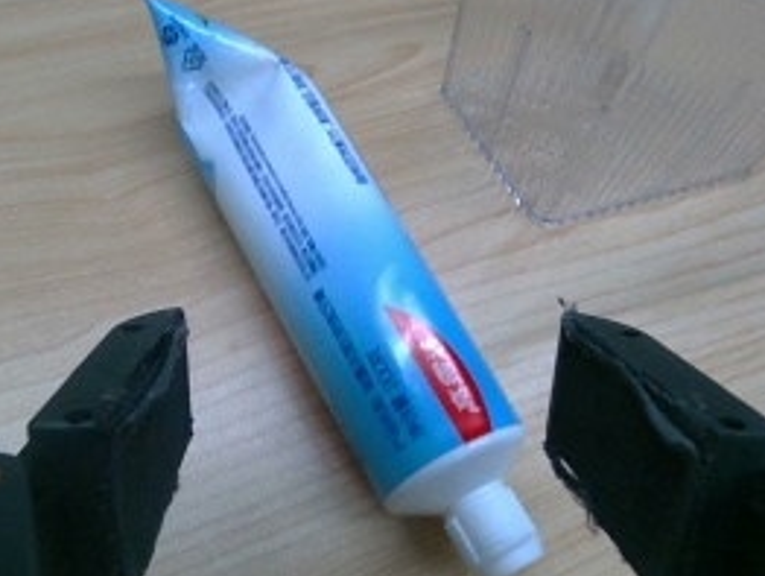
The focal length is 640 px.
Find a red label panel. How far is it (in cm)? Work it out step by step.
Pixel: (442, 366)
Edges: (409, 313), (484, 435)
Size in pixels = √((484 − 409)² + (435 − 313)²) = 143 px
Physical size ≈ 3.3 cm
Depth = focal length × physical size ÷ size in pixels = 640 × 3.3 ÷ 143 = 14.8 cm
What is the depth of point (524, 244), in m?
0.216
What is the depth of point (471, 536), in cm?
13.8
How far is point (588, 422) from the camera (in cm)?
8.8
